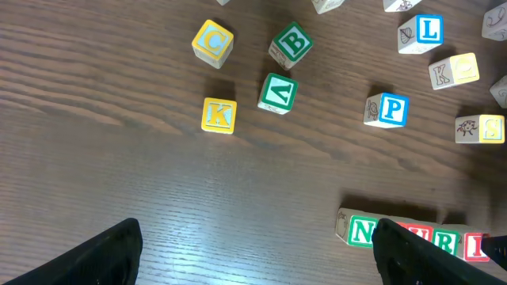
In Hebrew reading order, which of the block at (214, 40) or the wooden cube at (455, 71) would be read last? the block
If you extend the line from the yellow-topped cube at (219, 110) through the wooden cube at (455, 71) beyond the wooden cube at (455, 71), does it keep heading left or right horizontally? right
If the photo were rotated 90 degrees clockwise, which would be further left: the yellow-topped cube at (219, 110) or the block at (214, 40)? the yellow-topped cube
